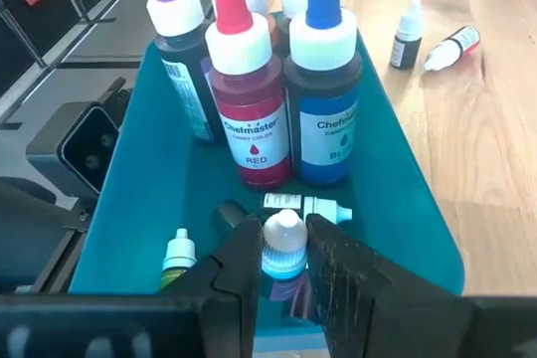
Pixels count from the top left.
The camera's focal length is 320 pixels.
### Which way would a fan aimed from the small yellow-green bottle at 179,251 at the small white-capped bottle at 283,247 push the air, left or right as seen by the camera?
right

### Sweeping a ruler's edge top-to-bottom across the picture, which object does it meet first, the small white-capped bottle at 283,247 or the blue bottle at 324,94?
the blue bottle

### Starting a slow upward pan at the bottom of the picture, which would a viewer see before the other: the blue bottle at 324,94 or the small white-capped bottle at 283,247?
the small white-capped bottle

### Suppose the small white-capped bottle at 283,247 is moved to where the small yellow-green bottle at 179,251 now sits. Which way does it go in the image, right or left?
left

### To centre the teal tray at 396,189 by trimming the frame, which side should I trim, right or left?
left

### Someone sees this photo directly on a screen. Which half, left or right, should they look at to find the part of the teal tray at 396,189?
right

